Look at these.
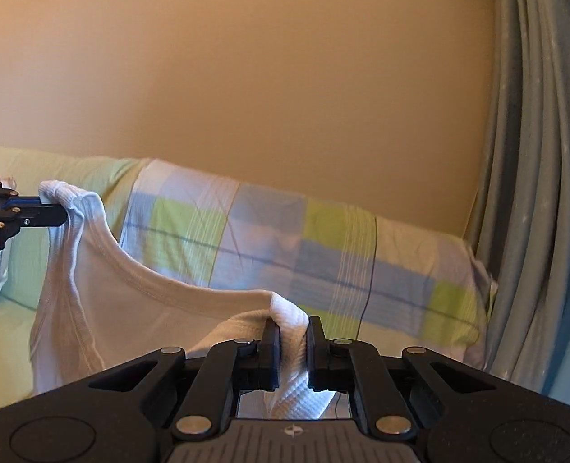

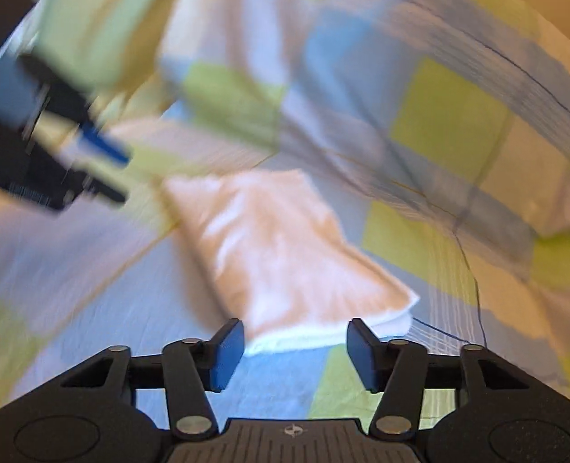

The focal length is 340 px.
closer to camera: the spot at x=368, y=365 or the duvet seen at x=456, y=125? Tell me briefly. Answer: the spot at x=368, y=365
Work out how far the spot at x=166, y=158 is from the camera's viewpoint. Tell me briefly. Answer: The camera is 40.8 cm from the spot at x=166, y=158.
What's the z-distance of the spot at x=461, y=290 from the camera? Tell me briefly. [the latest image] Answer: 37.2 cm or so.
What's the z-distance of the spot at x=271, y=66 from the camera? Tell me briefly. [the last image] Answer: Estimated at 45.5 cm.
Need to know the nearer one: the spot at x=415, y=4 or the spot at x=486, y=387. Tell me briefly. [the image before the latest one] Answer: the spot at x=486, y=387
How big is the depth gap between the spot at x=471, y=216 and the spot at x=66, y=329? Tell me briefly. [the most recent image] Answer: It's 32.1 cm farther away.
